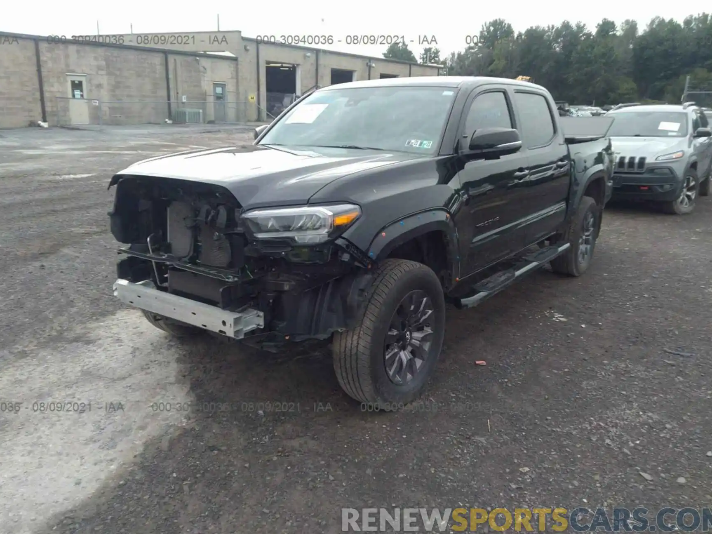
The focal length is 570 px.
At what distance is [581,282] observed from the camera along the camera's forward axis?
240 inches

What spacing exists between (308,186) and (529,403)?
1.97 m

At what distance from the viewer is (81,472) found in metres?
2.87

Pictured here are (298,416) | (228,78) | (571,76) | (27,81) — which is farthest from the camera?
(571,76)

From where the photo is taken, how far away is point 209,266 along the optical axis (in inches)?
123

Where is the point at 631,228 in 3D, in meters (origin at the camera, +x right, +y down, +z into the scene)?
(4.25, -0.60, 8.79)

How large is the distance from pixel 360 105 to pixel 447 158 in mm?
998

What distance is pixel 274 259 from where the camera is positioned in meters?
2.95

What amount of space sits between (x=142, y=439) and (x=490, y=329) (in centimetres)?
287

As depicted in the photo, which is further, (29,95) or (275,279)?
(29,95)

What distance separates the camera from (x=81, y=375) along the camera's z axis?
3.79m

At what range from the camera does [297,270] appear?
2911mm

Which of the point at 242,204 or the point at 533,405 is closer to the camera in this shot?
the point at 242,204

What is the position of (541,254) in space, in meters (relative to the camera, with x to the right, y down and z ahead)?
(1.71, -0.12, 5.27)

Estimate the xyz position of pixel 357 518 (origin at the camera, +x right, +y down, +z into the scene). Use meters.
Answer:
(0.01, 1.16, 2.65)

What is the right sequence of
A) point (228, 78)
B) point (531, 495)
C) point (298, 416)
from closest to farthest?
1. point (531, 495)
2. point (298, 416)
3. point (228, 78)

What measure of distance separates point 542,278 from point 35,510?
5131mm

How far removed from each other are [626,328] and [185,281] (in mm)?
3663

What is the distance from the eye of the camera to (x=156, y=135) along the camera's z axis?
901 inches

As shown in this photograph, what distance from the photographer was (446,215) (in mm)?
3569

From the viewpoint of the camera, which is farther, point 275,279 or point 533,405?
point 533,405

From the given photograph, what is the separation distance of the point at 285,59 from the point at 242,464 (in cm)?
3814

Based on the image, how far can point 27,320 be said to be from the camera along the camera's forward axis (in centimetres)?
458
